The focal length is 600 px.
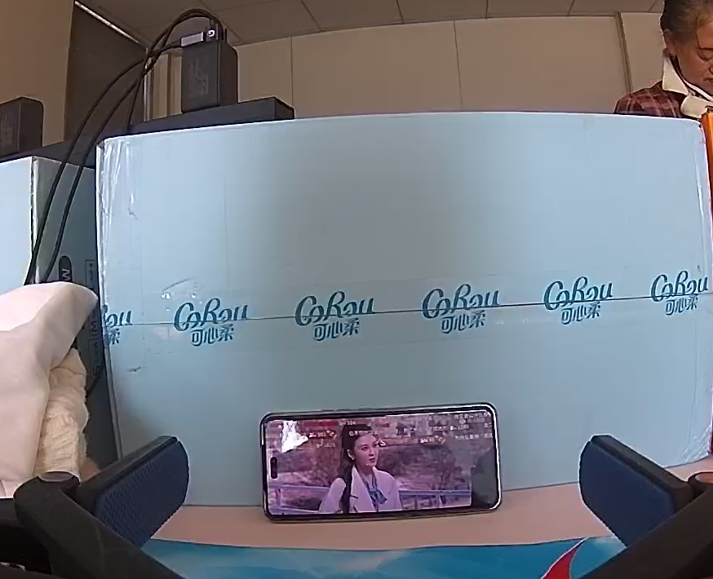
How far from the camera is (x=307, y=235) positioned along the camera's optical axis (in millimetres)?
423

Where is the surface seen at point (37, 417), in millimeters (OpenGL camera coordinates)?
(-177, -70, -299)

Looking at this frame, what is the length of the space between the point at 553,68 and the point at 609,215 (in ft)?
12.989

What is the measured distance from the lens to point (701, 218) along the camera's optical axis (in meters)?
0.425

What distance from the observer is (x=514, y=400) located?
1.389 feet

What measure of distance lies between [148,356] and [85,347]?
0.223 ft

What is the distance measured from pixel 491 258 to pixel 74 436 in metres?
0.296

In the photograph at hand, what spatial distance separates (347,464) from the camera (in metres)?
0.406

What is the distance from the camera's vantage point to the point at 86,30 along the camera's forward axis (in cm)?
334.1

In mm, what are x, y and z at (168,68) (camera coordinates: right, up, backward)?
(-1455, 1700, -4322)

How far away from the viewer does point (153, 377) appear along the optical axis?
42.5cm

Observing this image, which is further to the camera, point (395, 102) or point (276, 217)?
point (395, 102)

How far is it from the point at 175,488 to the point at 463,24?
14.487ft

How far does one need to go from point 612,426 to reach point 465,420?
0.394ft

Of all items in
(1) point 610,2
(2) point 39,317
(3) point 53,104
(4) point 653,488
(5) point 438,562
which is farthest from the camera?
(1) point 610,2

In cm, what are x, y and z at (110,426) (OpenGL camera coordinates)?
(-19.2, -10.6, -43.9)

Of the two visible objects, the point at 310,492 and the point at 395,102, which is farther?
the point at 395,102

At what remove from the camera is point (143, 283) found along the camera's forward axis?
1.391 ft

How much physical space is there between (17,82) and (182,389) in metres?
3.080

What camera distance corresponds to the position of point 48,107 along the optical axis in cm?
302.2

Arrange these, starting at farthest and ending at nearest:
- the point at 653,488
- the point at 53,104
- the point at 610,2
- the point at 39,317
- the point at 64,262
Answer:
the point at 610,2 → the point at 53,104 → the point at 64,262 → the point at 39,317 → the point at 653,488

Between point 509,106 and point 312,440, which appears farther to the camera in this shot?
point 509,106

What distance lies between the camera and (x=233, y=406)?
424 millimetres
